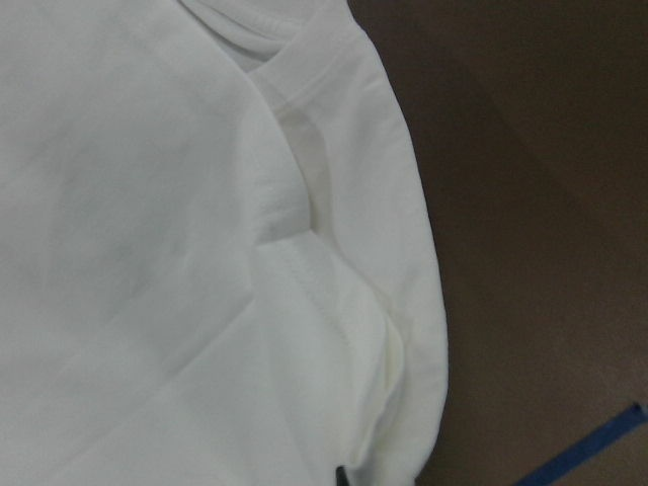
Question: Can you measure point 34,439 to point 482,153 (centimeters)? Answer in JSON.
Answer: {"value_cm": 26.9}

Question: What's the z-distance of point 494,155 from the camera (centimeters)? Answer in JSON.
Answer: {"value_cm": 22.0}

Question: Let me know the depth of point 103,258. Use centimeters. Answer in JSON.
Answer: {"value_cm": 23.8}

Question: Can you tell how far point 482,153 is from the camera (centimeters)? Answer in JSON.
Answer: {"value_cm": 22.0}

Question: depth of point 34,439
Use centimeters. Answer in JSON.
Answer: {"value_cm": 24.3}

